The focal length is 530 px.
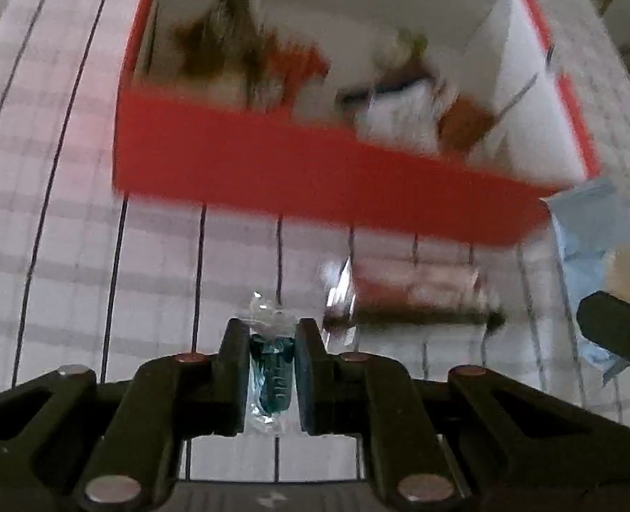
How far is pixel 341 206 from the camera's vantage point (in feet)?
1.02

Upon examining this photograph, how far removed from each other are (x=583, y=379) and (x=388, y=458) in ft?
1.18

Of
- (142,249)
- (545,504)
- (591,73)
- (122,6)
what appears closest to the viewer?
(545,504)

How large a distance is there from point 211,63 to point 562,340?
1.020 feet

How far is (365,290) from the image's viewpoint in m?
0.30

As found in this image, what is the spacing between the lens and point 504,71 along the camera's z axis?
1.276 feet

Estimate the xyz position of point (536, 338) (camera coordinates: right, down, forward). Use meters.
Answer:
(0.161, 0.062, 0.361)

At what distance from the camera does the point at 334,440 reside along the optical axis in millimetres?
287

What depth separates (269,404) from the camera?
0.13m

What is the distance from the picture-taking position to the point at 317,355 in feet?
0.34

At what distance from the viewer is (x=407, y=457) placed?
0.07 m

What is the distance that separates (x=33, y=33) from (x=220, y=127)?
0.20m

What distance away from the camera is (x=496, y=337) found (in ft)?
1.15

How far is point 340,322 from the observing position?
0.986 ft

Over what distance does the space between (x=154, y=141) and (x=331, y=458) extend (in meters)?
0.19

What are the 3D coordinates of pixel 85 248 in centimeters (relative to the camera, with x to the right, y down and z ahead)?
(-12.8, -0.2, 27.9)

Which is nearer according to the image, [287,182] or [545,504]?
[545,504]

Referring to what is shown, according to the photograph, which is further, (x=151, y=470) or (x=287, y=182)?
(x=287, y=182)

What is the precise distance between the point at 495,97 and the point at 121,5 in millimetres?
305

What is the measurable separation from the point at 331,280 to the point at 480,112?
165 millimetres

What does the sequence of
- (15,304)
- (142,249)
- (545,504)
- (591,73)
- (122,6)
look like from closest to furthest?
(545,504), (15,304), (142,249), (122,6), (591,73)

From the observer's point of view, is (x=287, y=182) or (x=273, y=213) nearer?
(x=287, y=182)

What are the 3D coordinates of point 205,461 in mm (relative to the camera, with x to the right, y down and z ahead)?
(-55, 108, 260)
